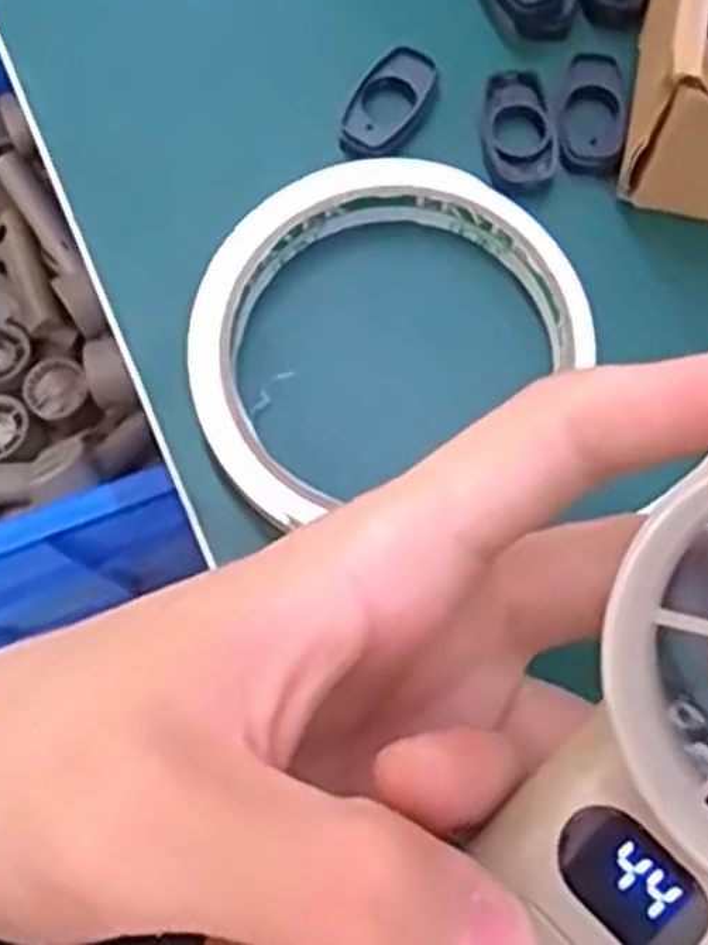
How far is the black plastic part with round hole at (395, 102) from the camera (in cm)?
28.9
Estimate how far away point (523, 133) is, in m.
0.284
